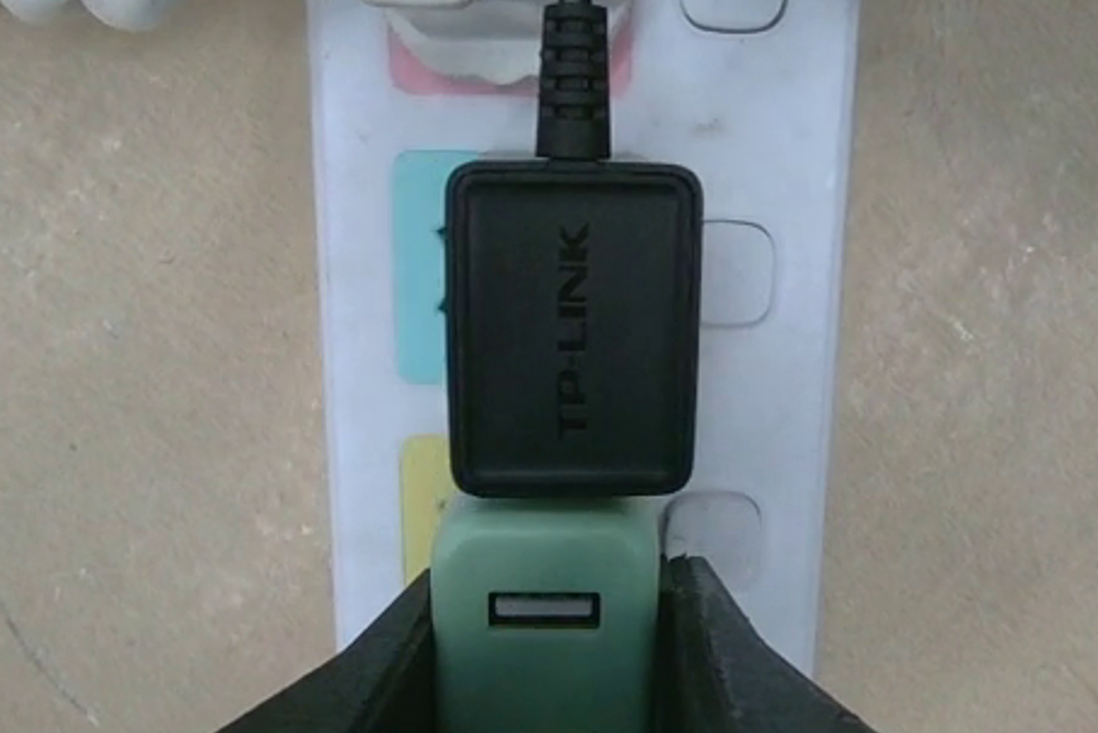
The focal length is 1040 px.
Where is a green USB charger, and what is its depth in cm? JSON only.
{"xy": [545, 586], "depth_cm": 11.6}
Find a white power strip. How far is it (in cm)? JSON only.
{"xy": [736, 56], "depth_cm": 14.9}
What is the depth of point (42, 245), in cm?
17.7
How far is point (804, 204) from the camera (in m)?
0.155
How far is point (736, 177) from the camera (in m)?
0.153
